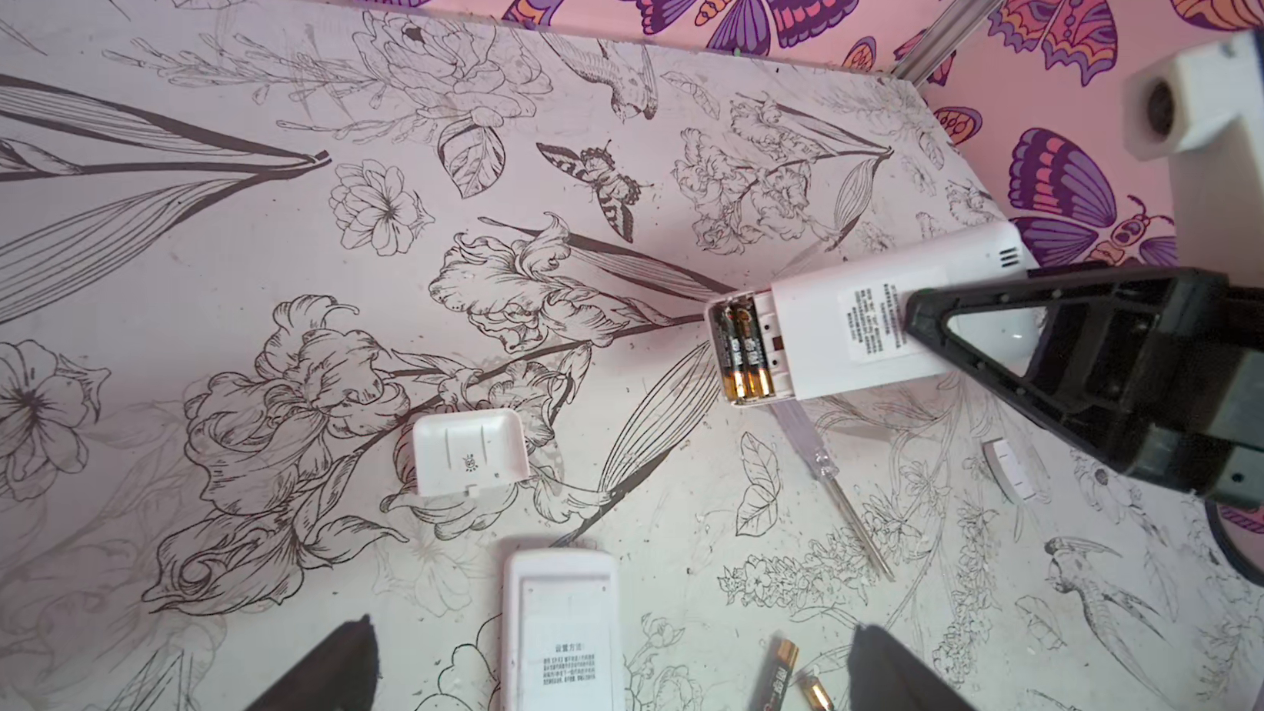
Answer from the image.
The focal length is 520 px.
Query: If the white remote control gets towed away from the middle of the image, which side goes first, right or left?
Result: Right
Query: Which direction, left or right, would a camera pan that heads toward the white remote control?
Result: Right
